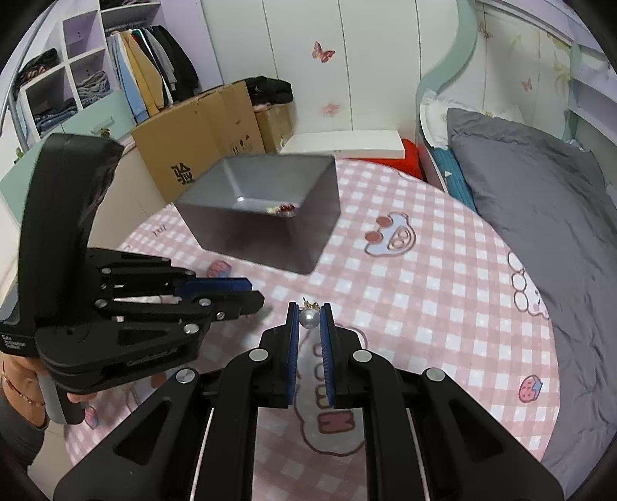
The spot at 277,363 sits 7.8 cm from the camera.
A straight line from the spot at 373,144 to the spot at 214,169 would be 100.6 cm long.
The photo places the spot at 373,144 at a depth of 105.6 cm.
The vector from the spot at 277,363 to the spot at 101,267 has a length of 13.4 cm.
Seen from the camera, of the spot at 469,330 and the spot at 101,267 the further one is the spot at 469,330.
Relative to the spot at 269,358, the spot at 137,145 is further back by 67.8 cm.
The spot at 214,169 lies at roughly 25.2 cm from the camera.
